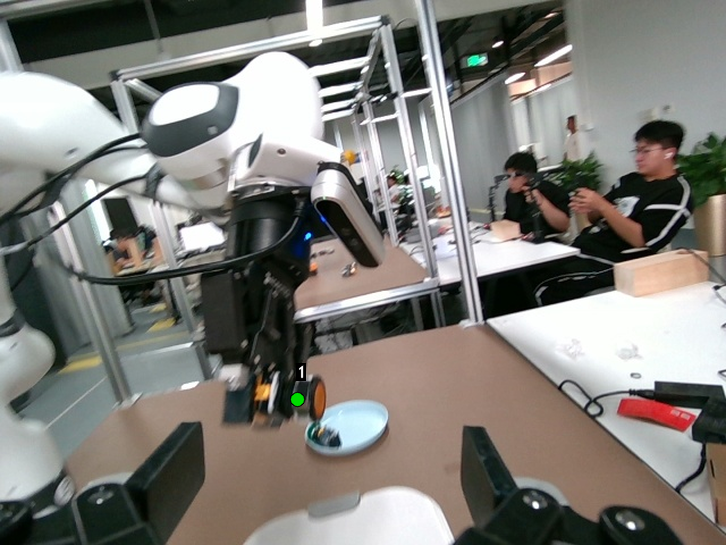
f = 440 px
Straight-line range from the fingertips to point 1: 230 millimeters.
